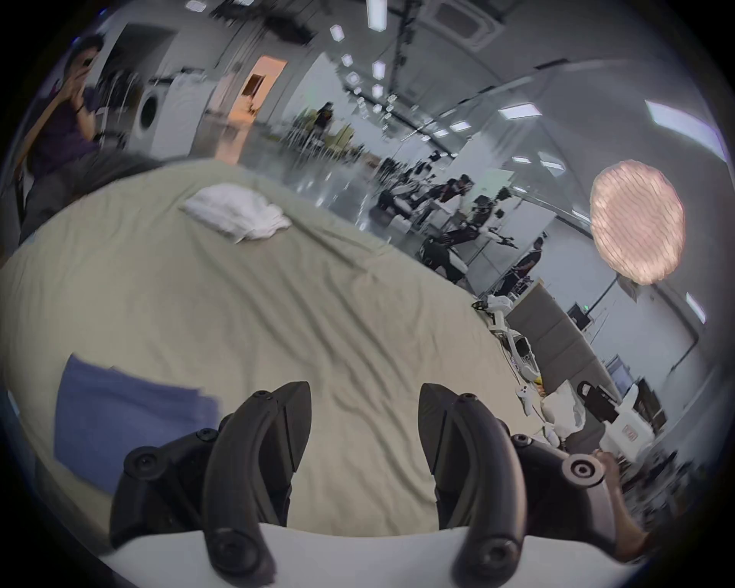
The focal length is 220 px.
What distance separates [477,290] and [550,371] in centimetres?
233.5

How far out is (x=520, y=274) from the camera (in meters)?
3.549

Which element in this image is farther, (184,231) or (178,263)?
(184,231)

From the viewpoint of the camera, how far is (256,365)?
0.275 meters

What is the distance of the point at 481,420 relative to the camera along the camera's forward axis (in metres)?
0.065

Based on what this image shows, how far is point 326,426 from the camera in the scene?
266mm

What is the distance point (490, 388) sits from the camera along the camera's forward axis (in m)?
0.581

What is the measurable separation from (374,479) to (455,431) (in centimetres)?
26.6

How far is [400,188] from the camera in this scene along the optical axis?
3.662 m

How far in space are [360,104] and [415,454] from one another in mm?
7367

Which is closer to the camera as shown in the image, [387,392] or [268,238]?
[387,392]

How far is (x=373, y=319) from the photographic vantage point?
0.508 m

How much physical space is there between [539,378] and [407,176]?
3919mm

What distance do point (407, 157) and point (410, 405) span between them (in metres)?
6.926

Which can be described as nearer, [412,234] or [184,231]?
[184,231]

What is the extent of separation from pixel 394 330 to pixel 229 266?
0.398 metres

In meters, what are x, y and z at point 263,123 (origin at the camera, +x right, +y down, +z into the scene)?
(-2.964, -4.869, 4.394)

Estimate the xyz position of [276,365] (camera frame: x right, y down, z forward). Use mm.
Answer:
(-136, 105, 294)

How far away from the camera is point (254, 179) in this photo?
2.406 ft

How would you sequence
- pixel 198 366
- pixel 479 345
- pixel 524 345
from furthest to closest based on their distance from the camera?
pixel 524 345, pixel 479 345, pixel 198 366

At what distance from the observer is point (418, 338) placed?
1.829 ft

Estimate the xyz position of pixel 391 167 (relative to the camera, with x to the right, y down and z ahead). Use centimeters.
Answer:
(69.4, -383.7, 577.0)

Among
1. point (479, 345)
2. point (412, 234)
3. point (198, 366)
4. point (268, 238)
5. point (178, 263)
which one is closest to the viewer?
point (198, 366)
